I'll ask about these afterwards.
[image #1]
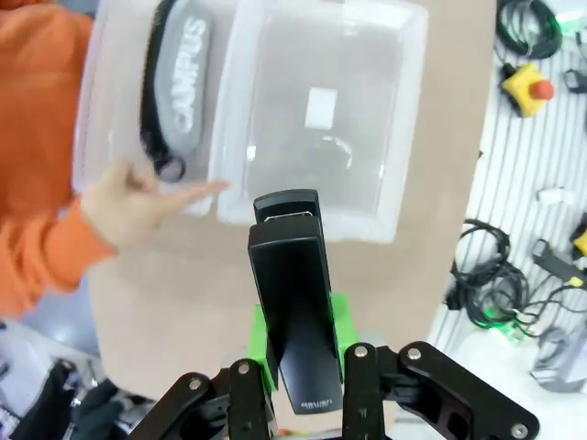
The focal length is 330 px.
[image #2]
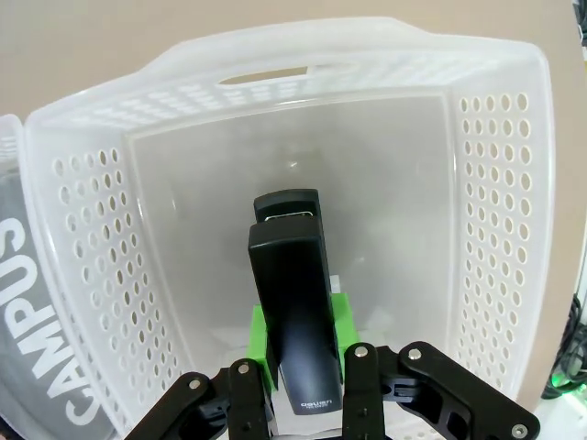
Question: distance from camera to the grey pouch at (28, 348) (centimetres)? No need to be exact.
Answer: 15

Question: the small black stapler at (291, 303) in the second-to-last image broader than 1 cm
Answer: yes

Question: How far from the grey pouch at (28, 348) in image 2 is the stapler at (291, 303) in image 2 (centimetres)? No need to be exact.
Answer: 17

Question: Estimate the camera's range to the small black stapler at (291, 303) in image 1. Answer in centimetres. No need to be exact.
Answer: 12

